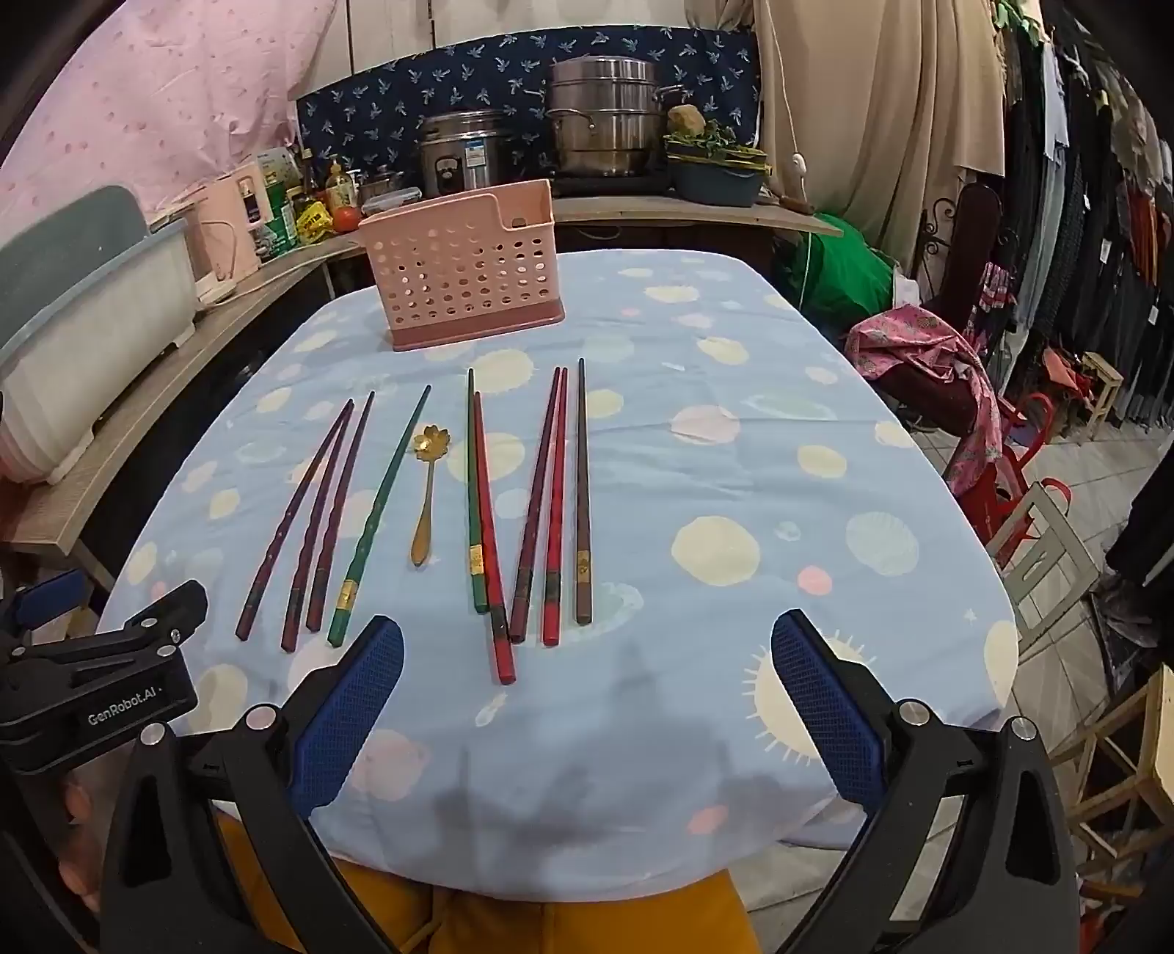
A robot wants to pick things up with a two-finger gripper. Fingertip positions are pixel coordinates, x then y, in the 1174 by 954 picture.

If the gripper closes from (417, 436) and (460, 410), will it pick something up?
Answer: No

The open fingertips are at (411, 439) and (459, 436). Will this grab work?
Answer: Yes

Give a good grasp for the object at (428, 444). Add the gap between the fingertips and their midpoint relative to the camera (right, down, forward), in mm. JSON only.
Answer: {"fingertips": [[408, 452], [455, 431]], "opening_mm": 37, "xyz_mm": [-114, -37, 313]}

